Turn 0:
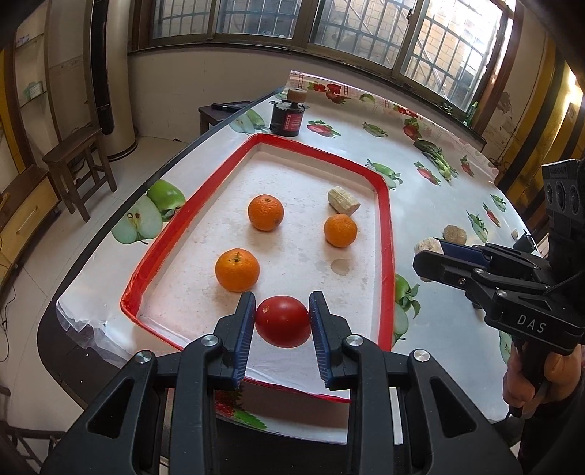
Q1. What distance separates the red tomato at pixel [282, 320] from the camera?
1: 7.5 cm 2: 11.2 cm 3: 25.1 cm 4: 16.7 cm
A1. 2

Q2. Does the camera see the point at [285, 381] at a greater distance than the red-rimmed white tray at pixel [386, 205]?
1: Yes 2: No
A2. 2

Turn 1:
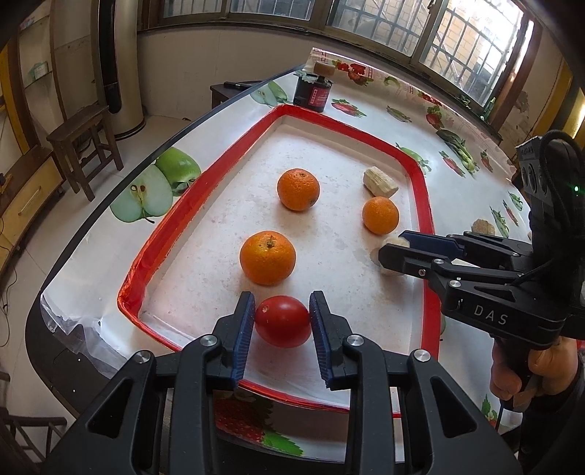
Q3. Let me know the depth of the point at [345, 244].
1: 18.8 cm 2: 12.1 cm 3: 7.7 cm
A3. 1

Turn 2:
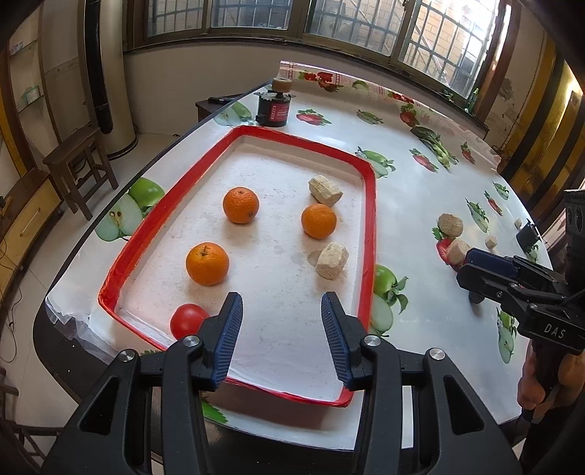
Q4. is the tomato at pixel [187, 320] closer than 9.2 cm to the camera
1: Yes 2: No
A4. 2

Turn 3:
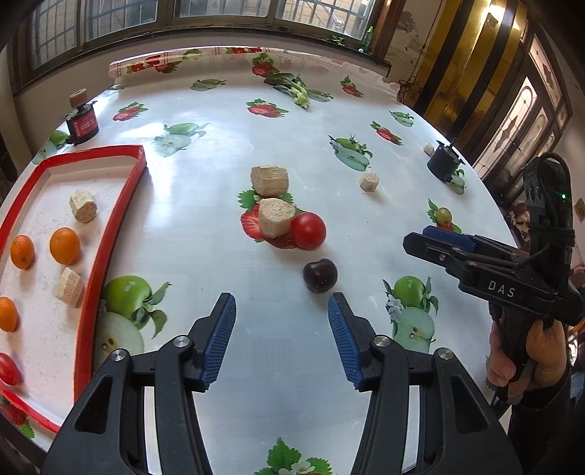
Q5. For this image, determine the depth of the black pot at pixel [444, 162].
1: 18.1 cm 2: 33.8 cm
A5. 2

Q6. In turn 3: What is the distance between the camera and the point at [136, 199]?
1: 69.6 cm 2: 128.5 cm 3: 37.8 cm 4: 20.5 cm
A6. 4

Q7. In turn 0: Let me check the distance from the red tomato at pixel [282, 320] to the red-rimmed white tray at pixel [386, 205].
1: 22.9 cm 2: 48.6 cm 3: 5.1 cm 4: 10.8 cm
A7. 1

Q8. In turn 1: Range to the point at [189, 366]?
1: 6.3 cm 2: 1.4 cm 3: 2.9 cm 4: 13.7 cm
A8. 1

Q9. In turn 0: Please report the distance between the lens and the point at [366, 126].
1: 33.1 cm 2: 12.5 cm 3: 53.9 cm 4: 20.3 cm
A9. 3

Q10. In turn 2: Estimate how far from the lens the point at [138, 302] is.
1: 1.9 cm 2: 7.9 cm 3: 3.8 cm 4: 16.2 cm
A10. 4

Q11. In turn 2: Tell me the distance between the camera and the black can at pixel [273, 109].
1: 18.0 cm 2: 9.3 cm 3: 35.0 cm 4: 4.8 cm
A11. 3

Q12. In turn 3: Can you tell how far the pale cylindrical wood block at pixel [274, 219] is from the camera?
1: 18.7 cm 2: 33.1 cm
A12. 1

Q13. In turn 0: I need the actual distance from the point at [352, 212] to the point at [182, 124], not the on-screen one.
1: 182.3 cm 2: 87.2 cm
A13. 1

